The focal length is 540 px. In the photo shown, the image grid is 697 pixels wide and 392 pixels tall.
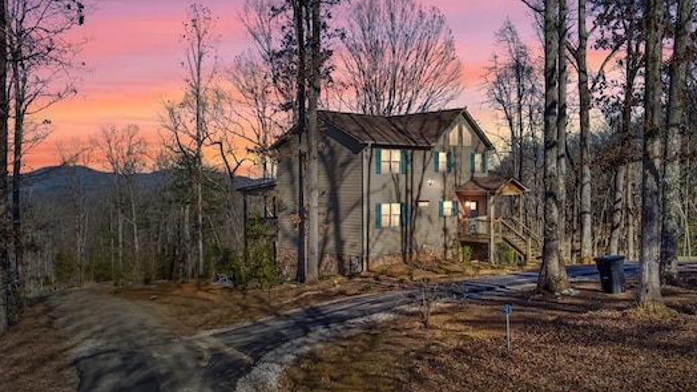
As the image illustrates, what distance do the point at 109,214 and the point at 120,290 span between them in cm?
3761

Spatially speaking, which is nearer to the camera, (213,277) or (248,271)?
(248,271)

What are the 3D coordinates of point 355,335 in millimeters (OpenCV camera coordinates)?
(201, 3930, 15119)

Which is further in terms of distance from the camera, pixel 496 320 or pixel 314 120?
pixel 314 120

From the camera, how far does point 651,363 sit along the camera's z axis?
1011 cm

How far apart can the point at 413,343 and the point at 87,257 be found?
55.2m

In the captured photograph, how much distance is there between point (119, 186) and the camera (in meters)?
55.9

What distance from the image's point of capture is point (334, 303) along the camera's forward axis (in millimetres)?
20315

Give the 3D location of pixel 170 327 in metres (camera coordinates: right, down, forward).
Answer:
(-6.28, 4.66, 18.79)

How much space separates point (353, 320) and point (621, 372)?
8.45 metres

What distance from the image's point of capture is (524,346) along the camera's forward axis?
40.2 feet

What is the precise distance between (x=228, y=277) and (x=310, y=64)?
12.9 metres

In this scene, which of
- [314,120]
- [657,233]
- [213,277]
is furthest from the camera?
[213,277]

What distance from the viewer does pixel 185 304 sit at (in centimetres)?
2319

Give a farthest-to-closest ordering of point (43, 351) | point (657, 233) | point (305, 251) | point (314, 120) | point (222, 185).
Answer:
point (222, 185), point (305, 251), point (314, 120), point (43, 351), point (657, 233)

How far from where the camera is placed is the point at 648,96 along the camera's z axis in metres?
13.5

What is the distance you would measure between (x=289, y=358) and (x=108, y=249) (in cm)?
5229

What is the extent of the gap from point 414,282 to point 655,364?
14.5 m

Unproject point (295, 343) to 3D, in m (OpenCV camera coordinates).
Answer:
(-1.46, 4.10, 14.87)

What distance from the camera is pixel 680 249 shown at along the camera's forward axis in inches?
1581

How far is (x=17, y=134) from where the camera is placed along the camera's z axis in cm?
2328

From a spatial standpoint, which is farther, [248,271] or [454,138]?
[454,138]

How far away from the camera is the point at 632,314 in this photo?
1316 cm
